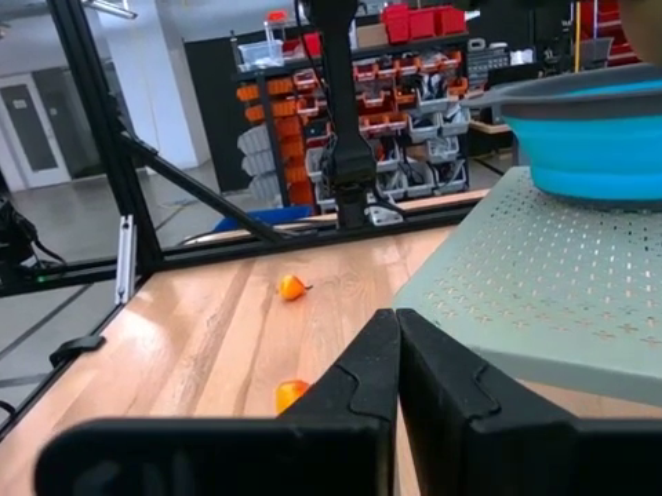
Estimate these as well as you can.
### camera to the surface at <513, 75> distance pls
86.3 in

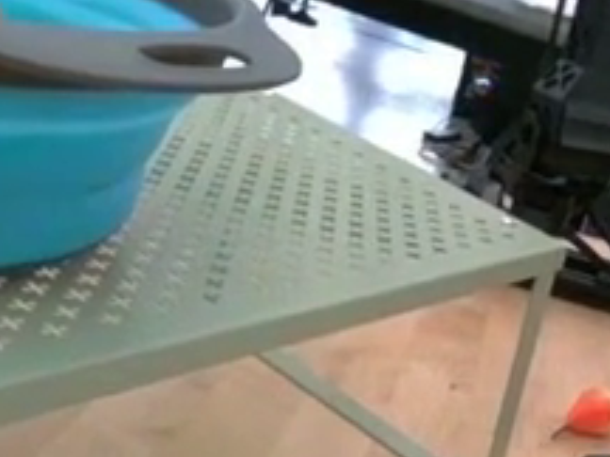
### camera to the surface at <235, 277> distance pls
12.4 in

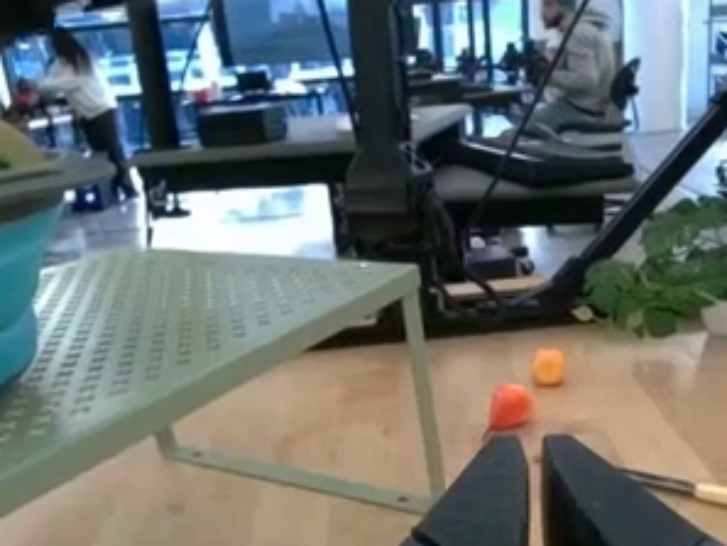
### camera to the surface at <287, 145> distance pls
47.5 in

